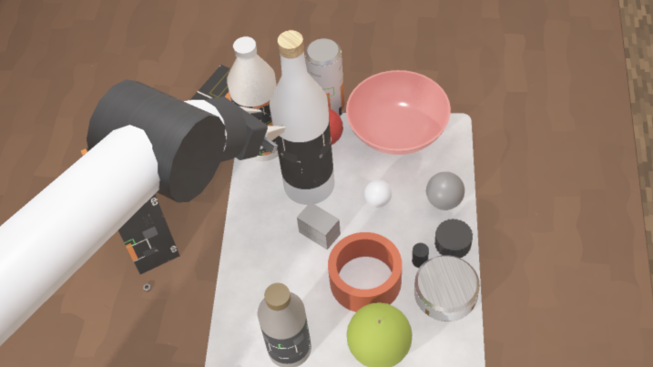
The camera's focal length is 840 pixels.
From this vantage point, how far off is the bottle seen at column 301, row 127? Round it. 108 centimeters.
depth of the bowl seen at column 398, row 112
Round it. Roughly 131 centimeters from the viewpoint.
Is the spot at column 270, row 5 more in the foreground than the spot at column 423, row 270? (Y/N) N
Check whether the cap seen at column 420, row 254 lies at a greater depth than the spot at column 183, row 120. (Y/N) Y
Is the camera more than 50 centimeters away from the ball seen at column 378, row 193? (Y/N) Y
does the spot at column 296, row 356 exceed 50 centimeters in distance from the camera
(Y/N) Y
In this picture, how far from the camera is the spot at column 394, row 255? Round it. The depth is 111 centimeters.
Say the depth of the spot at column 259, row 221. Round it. The depth is 121 centimeters.
